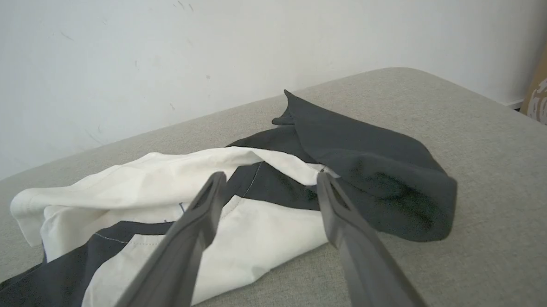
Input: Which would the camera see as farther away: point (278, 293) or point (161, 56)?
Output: point (161, 56)
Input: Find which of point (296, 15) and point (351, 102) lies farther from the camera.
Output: point (296, 15)
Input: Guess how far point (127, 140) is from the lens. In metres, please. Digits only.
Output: 0.471
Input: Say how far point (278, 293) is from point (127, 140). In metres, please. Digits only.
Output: 0.450
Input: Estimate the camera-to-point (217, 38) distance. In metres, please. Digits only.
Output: 0.522
